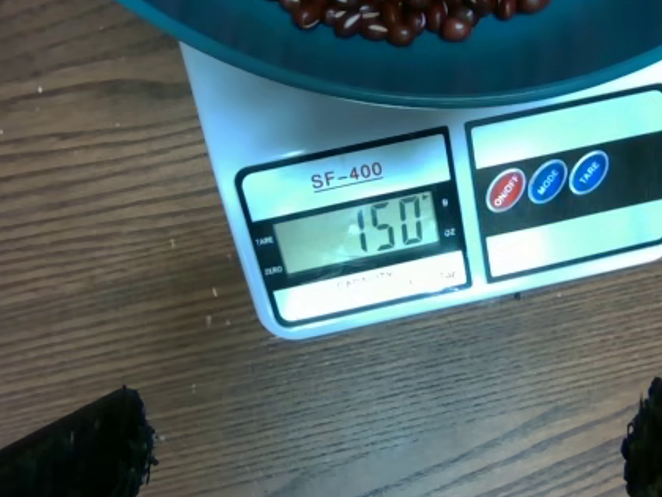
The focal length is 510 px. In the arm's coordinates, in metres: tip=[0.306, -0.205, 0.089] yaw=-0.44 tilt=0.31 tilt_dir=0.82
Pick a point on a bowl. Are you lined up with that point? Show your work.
Bowl: pixel (606, 41)
Where the gripper would land: (376, 297)
Error right in the image ≈ 0.041 m
Error up in the image ≈ 0.071 m
Image right, in the arm's axes = (cos(yaw), sin(yaw)) = (cos(-0.44), sin(-0.44)) = (0.905, -0.426)
Image up, in the arm's axes = (-sin(yaw), cos(yaw)) = (0.426, 0.905)
Move = error right × image right + error up × image up = 0.041 × (0.905, -0.426) + 0.071 × (0.426, 0.905) = (0.067, 0.047) m
New position = tip + move = (0.306, -0.205) + (0.067, 0.047) = (0.373, -0.158) m
Length of the move = √(0.067² + 0.047²) = 0.082 m
Lined up (within 0.02 m)? 0.082 ≥ 0.02, so no
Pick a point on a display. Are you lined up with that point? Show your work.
Display: pixel (397, 231)
Where the gripper would land: (376, 297)
Error right in the image ≈ 0.007 m
Error up in the image ≈ 0.023 m
Image right, in the arm's axes = (cos(yaw), sin(yaw)) = (cos(-0.44), sin(-0.44)) = (0.905, -0.426)
Image up, in the arm's axes = (-sin(yaw), cos(yaw)) = (0.426, 0.905)
Move = error right × image right + error up × image up = 0.007 × (0.905, -0.426) + 0.023 × (0.426, 0.905) = (0.016, 0.018) m
New position = tip + move = (0.306, -0.205) + (0.016, 0.018) = (0.322, -0.187) m
Length of the move = √(0.016² + 0.018²) = 0.024 m
Lined up (within 0.02 m)? 0.024 ≥ 0.02, so no
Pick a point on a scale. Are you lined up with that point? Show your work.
Scale: pixel (587, 246)
Where the gripper would land: (376, 297)
Error right in the image ≈ 0.075 m
Error up in the image ≈ 0.017 m
Image right, in the arm's axes = (cos(yaw), sin(yaw)) = (cos(-0.44), sin(-0.44)) = (0.905, -0.426)
Image up, in the arm's axes = (-sin(yaw), cos(yaw)) = (0.426, 0.905)
Move = error right × image right + error up × image up = 0.075 × (0.905, -0.426) + 0.017 × (0.426, 0.905) = (0.075, -0.017) m
New position = tip + move = (0.306, -0.205) + (0.075, -0.017) = (0.381, -0.222) m
Length of the move = √(0.075² + (-0.017)²) = 0.077 m
Lined up (within 0.02 m)? 0.077 ≥ 0.02, so no
